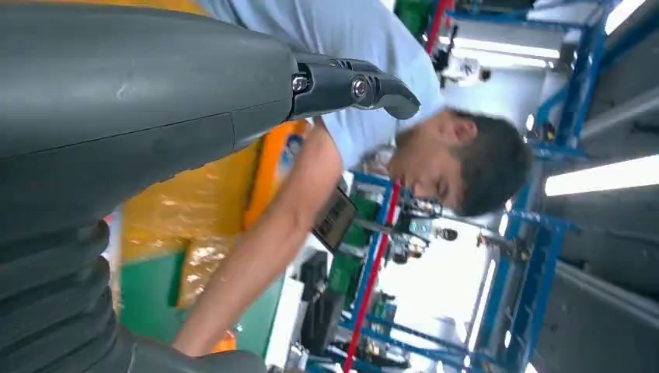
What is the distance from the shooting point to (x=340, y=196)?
105.2 cm
